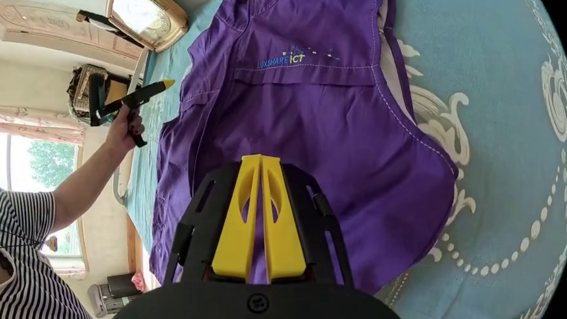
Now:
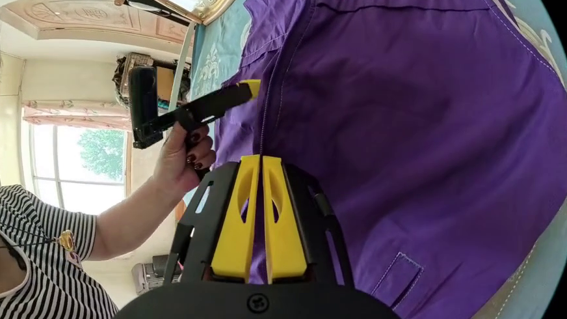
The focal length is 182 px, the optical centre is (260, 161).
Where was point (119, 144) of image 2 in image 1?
[70, 155]
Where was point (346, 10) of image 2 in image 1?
[256, 83]
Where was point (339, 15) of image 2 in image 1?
[251, 88]
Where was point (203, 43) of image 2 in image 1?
[154, 70]
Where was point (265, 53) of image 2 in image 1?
[195, 105]
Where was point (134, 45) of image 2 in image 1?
[91, 57]
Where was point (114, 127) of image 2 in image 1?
[65, 140]
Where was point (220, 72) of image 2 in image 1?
[164, 107]
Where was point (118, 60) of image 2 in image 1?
[74, 70]
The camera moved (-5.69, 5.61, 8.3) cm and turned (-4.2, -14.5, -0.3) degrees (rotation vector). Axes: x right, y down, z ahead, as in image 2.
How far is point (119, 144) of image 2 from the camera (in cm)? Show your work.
Match in image 1: (70, 155)
Lens distortion: too large to triangulate
Depth ≈ 251.2 cm
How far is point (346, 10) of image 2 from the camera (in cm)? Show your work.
Match in image 1: (256, 83)
Lens distortion: too large to triangulate
Depth ≈ 17.6 cm
